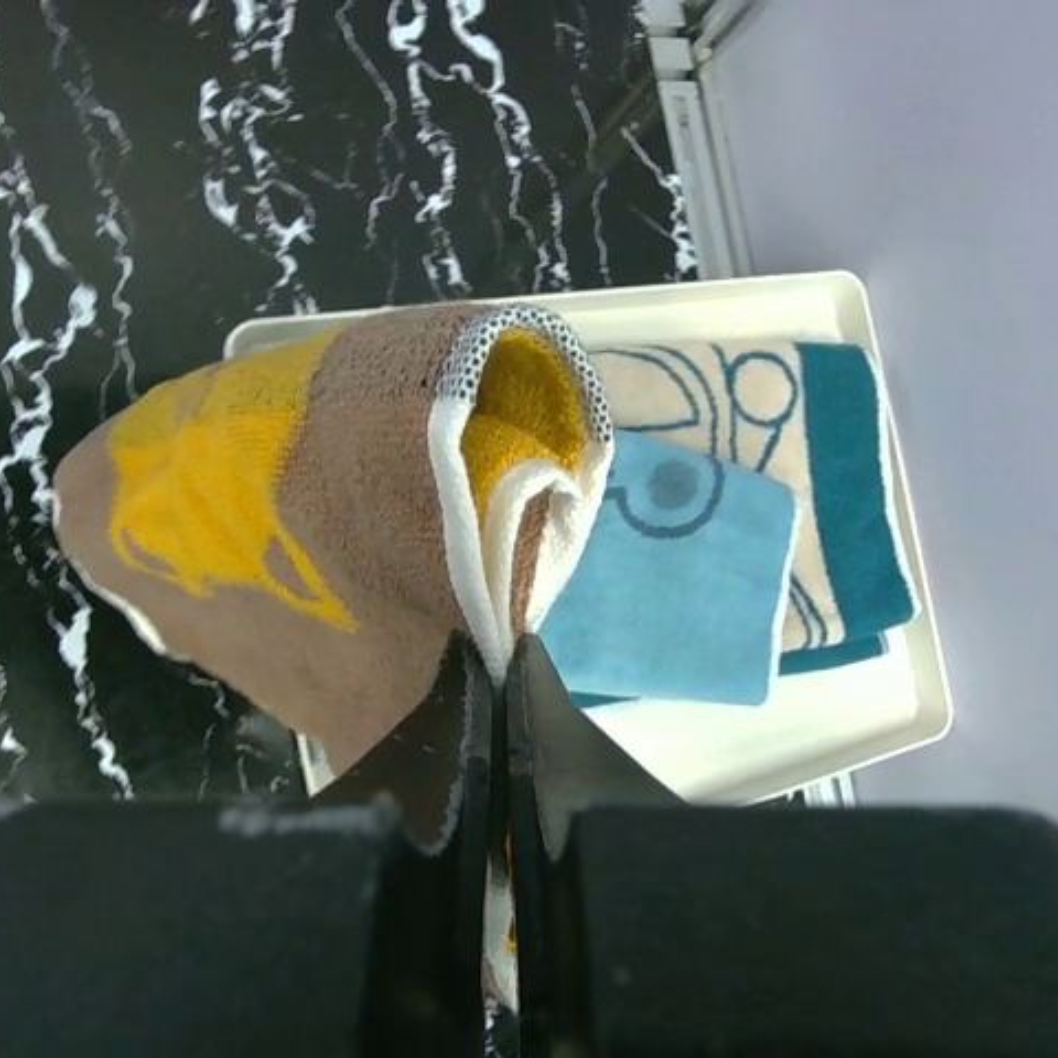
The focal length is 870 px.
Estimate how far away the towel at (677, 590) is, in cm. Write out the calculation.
Physical size ≈ 12.8 cm
Opposite edges: (644, 695), (720, 462)
Size in the image = √((720 - 644)² + (695 - 462)²) = 245 px
Depth = focal length × physical size / size in the image = 870 × 12.8 / 245 = 45.5 cm
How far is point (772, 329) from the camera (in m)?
0.510
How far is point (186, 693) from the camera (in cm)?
42.2
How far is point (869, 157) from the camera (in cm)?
50.0
